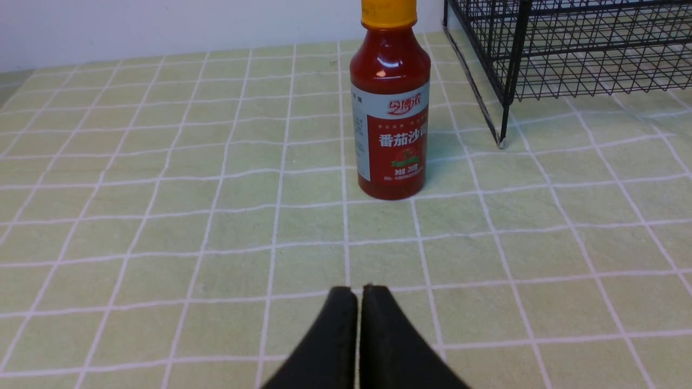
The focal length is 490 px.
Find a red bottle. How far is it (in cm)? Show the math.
Position in the image: (390, 62)
Endpoints: (352, 99), (428, 99)
Apparent span = 428 - 352 = 76 px
Physical span ≈ 4.9 cm
Depth = focal length * physical span / apparent span = 490 * 4.9 / 76 = 31.6 cm
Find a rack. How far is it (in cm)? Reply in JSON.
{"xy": [601, 55], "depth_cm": 49.0}
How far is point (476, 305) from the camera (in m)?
0.28
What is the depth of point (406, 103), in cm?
30.4
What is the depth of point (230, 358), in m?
0.27
